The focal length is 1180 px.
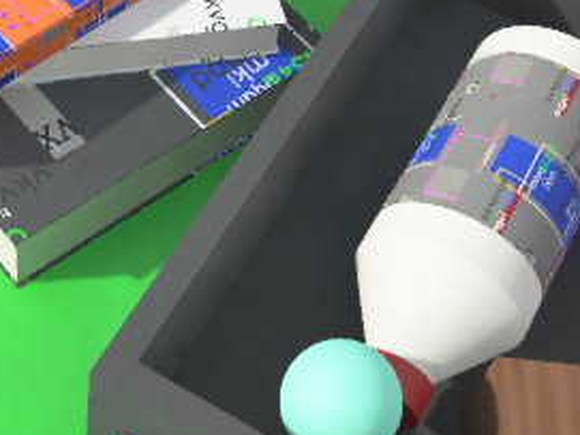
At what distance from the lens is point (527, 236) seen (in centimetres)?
42.0

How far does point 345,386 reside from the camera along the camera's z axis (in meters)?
0.369

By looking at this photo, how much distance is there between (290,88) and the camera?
0.434 metres

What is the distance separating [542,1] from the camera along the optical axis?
553 mm

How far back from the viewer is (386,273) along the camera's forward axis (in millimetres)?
419

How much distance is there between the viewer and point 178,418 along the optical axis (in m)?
0.360

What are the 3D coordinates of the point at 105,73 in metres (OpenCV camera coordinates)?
(-0.075, -0.058, 0.474)

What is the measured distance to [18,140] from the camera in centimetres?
45.1

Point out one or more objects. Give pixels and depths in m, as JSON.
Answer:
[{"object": "ball", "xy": [341, 401], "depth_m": 0.368}, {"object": "bottle", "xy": [489, 206], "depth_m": 0.418}]

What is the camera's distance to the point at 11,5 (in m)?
0.438

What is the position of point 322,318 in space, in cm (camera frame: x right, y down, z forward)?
(1.3, 4.0, 46.8)

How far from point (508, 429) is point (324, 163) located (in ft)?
0.499
